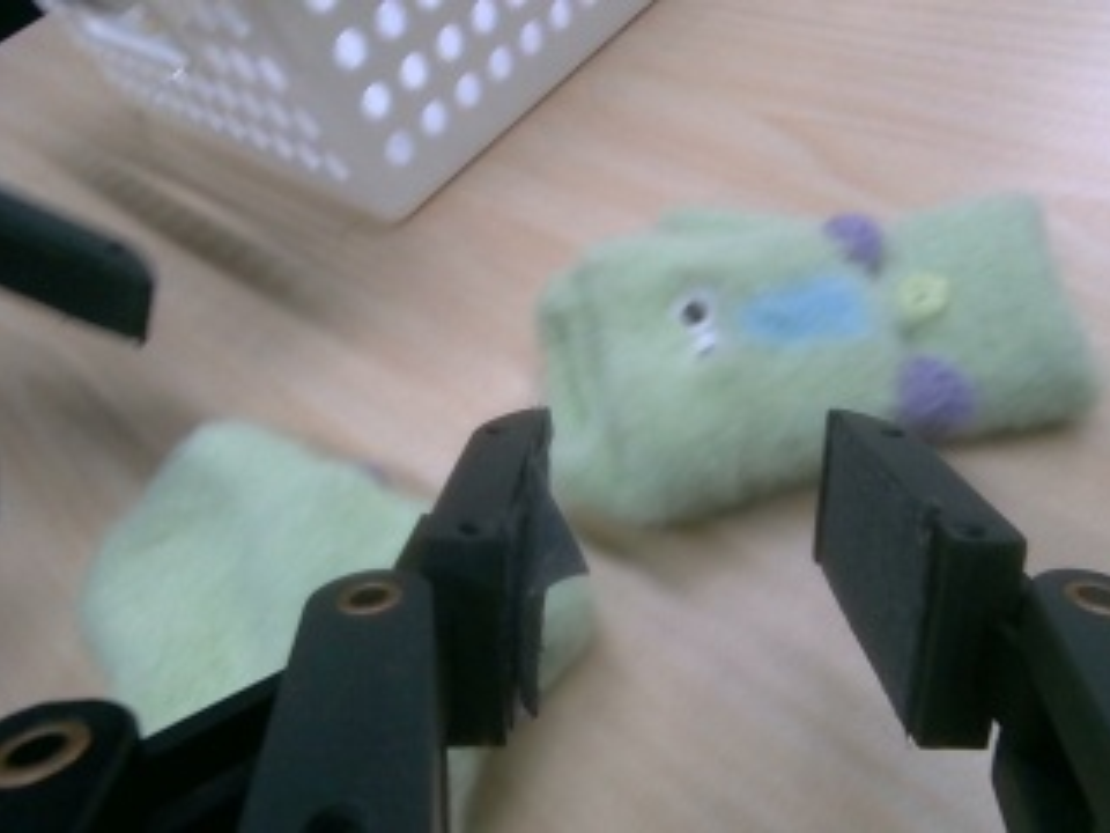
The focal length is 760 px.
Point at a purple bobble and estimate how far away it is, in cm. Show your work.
Location: (938, 393)
Edge pixels: (936, 359), (936, 435)
Apparent span = 435 - 359 = 76 px
Actual span ≈ 1.5 cm
Distance = focal length · actual span / apparent span = 760 · 1.5 / 76 = 15.0 cm
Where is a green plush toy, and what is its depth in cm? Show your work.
Location: (737, 321)
Edge pixels: (549, 402), (1052, 268)
Apparent span = √((1052 - 549)² + (402 - 268)²) = 521 px
Actual span ≈ 11.0 cm
Distance = focal length · actual span / apparent span = 760 · 11.0 / 521 = 16.0 cm
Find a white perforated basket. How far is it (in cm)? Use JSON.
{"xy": [365, 91], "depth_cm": 20.4}
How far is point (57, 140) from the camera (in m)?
0.328
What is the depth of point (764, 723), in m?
0.130
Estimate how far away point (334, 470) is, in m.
0.160
